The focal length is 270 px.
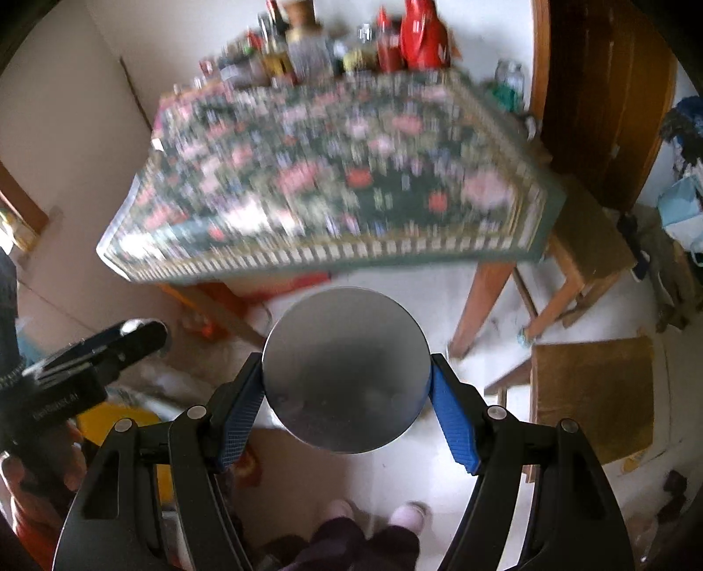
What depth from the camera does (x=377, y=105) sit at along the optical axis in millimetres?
357

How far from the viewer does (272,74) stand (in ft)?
1.69

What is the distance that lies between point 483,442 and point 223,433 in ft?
0.26

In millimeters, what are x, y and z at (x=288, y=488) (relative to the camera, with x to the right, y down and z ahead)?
(-189, 679, 734)

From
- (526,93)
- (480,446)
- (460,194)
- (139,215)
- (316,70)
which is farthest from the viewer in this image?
(526,93)

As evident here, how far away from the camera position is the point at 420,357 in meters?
0.10

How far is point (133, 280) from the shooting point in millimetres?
471

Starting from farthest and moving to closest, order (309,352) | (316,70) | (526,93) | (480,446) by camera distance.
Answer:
1. (526,93)
2. (316,70)
3. (309,352)
4. (480,446)

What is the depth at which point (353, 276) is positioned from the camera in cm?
108.0

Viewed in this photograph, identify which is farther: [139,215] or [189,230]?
[139,215]

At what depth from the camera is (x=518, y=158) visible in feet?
0.75

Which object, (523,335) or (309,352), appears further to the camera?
(523,335)

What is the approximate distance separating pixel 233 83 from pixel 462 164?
0.55 m

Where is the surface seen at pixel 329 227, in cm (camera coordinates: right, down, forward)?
(-1.5, -6.6, 28.0)

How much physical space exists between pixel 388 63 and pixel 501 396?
0.85 meters

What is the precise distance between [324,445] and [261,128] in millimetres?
498

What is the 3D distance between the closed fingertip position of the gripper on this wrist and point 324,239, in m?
0.20

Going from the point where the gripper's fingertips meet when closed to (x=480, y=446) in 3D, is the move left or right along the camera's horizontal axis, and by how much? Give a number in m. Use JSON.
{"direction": "right", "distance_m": 0.040}

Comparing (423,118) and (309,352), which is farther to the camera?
(423,118)

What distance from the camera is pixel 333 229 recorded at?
28.1cm

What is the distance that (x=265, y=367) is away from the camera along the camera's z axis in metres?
0.10

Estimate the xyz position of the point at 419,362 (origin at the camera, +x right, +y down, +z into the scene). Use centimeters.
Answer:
(3.1, 2.9, 10.3)

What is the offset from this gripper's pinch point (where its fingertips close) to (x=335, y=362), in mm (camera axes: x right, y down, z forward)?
(-4, -8, -26)

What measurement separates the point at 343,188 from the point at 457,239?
13.2 centimetres

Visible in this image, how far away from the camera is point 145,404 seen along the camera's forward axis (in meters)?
0.54

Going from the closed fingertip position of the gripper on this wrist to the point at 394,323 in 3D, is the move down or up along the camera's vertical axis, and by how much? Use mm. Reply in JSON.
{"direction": "up", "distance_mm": 23}

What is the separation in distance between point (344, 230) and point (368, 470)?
77.4 cm
